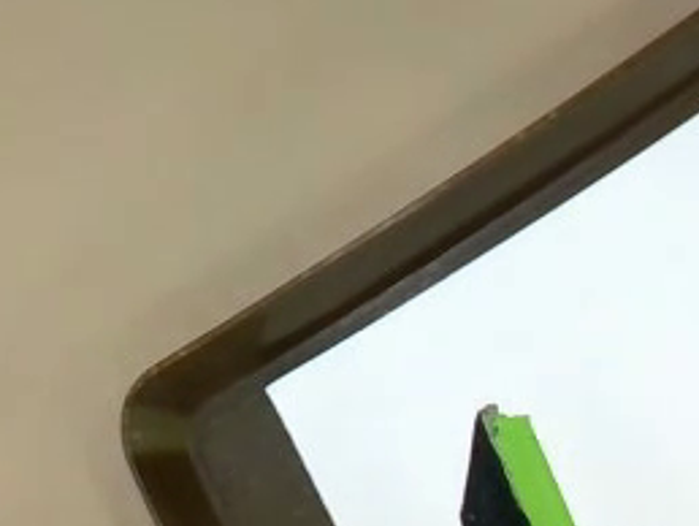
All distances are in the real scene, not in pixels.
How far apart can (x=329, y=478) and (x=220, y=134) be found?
0.174 meters

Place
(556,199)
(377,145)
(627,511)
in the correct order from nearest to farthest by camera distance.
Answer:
(627,511) → (556,199) → (377,145)

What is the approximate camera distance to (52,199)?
19.29 inches

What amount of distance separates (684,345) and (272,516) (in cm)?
18.9

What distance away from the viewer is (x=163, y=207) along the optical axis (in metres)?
0.473

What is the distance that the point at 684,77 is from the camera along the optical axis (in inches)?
16.11

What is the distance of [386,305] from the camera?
0.428 meters

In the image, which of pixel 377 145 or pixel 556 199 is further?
pixel 377 145

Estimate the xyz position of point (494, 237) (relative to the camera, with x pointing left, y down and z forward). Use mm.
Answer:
(-63, -10, 422)

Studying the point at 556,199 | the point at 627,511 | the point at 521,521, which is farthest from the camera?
the point at 556,199

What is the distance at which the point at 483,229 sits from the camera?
42.4 centimetres

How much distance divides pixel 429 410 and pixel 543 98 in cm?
14.7

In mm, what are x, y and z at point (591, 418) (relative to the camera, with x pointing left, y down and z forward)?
(-101, 65, 396)

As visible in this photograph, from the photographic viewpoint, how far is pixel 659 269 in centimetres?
40.1

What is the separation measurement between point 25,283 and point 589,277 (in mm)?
277

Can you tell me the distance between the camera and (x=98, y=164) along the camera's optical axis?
486 mm

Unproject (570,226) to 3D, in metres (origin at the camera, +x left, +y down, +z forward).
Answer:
(-0.095, -0.014, 0.414)

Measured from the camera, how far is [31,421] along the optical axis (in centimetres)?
46.6

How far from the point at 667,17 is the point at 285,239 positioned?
0.205 m

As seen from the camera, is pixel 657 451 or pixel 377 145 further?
pixel 377 145

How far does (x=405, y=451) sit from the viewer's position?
412mm

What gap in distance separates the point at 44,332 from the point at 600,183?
0.276 metres
